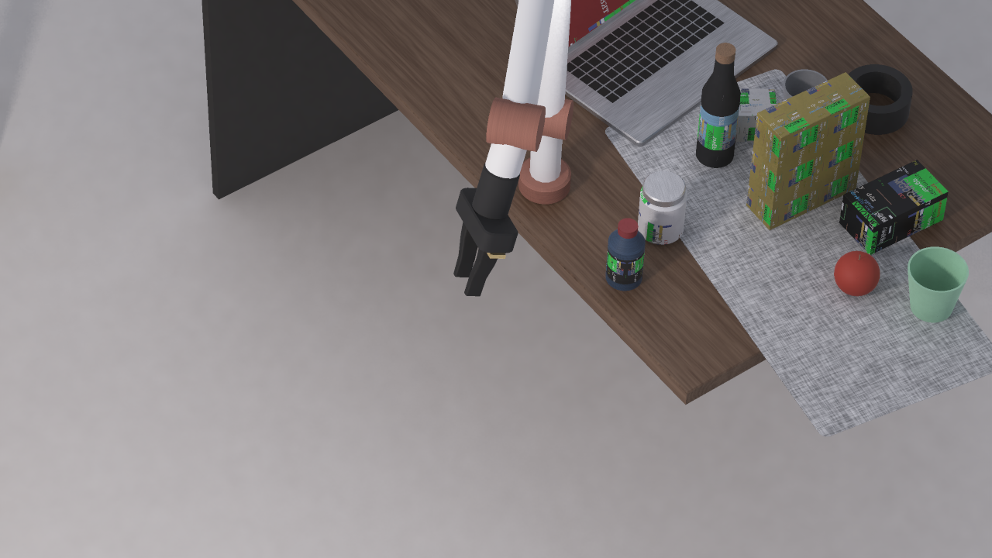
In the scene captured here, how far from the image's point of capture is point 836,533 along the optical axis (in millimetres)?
5689

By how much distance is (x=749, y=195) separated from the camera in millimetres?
5164

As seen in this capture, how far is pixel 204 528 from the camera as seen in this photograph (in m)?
5.662

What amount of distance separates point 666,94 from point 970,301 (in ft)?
3.237

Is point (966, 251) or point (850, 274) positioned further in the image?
point (966, 251)

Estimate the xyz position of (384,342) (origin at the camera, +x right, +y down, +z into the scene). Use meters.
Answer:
(-0.198, 0.112, 5.946)

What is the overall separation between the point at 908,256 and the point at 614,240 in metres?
0.470

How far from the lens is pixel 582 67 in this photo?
5360 millimetres

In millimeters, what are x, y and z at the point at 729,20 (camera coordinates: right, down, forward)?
(380, -421, 5440)

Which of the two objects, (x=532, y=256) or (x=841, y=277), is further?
(x=532, y=256)

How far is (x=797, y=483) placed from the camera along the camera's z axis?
18.892ft

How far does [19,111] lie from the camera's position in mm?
6300

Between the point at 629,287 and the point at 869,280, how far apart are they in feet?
1.183

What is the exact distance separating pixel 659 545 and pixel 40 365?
3.747 ft

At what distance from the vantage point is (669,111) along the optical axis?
5.301m

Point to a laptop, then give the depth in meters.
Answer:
(652, 59), 5.375 meters

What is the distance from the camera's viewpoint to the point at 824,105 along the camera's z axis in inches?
198.61

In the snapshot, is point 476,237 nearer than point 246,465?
Yes
